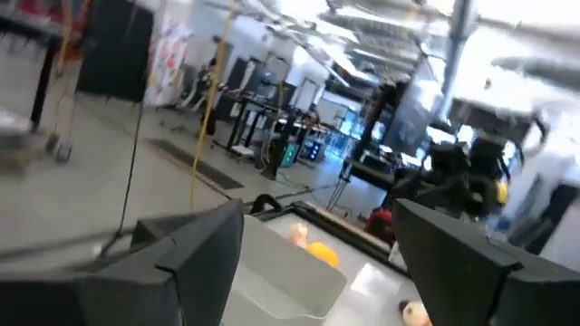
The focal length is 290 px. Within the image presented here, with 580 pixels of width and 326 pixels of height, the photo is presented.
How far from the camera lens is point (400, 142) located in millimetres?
1476

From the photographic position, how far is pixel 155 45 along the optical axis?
16.705 ft

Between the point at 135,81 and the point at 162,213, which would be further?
the point at 135,81

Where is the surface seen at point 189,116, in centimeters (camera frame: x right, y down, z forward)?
(-191.9, -92.7, 548.8)

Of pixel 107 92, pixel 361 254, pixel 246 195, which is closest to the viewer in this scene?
pixel 361 254

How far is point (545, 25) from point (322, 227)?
404.7cm

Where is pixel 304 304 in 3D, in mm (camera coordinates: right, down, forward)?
(18, 210, 442)

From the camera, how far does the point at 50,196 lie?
6.240ft

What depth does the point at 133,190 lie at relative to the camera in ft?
7.934

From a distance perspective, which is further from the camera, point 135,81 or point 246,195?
point 135,81

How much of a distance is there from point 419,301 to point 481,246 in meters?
0.647

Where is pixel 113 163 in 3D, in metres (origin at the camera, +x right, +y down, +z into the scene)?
(-1.695, -0.022, 2.766)

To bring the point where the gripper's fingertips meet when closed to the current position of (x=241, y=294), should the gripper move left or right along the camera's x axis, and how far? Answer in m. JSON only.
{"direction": "left", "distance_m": 0.068}

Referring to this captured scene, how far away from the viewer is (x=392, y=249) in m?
0.804

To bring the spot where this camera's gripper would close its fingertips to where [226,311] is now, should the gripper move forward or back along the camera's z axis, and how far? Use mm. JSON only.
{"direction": "forward", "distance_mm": 235}

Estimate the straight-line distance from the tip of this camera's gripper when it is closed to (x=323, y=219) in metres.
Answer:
0.745

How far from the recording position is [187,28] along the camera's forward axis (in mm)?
5399

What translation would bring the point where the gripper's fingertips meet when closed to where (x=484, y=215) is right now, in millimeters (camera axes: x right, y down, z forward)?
(295, 59, 353)

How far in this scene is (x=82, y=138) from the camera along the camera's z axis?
3.048m

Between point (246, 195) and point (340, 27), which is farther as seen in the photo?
point (340, 27)

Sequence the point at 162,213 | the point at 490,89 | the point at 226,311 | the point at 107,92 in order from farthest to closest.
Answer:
the point at 107,92, the point at 490,89, the point at 162,213, the point at 226,311

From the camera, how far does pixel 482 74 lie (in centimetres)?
366.9

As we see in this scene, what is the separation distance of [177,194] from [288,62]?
10.939 ft

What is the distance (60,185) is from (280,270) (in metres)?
2.301

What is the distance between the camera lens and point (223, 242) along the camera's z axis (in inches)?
3.28

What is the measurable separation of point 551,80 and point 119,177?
476.9 cm

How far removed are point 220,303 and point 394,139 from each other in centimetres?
143.6
